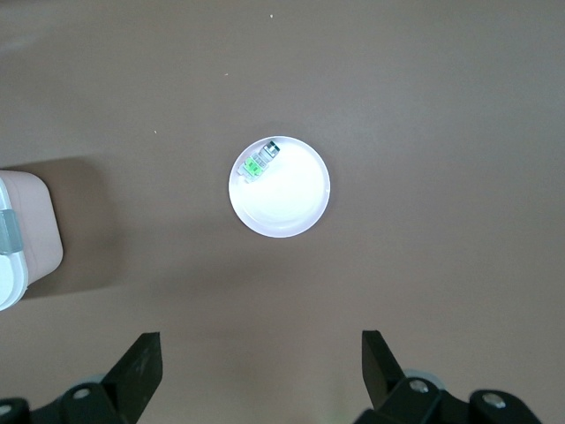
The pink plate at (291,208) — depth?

64.3 cm.

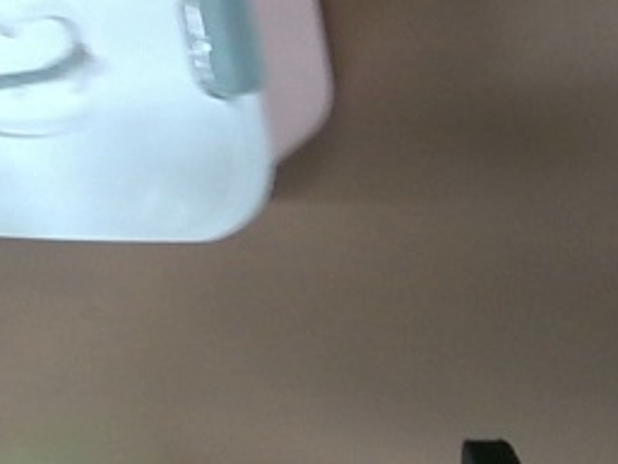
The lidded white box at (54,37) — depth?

54.0 cm.

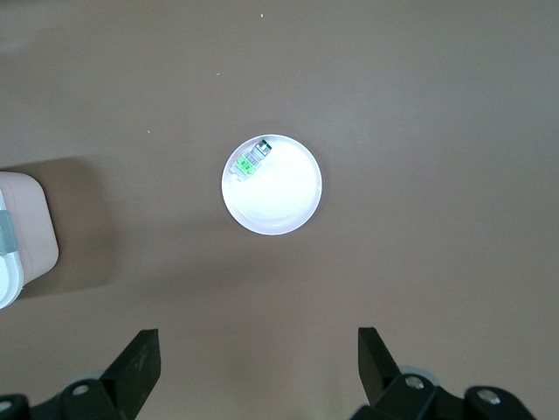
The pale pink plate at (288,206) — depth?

64.2 cm.

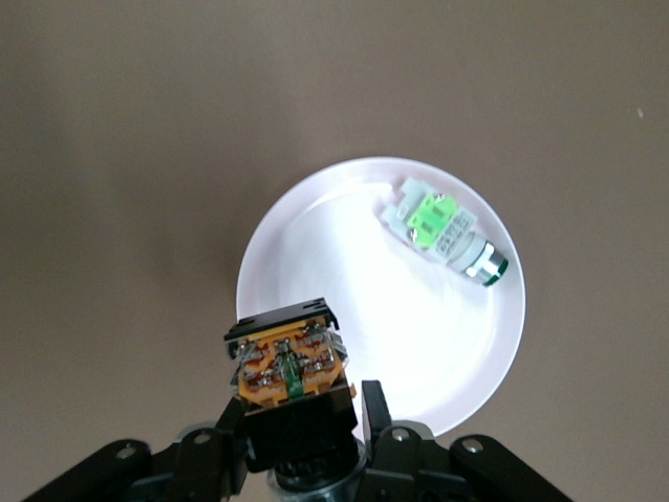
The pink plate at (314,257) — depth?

27.0 cm.

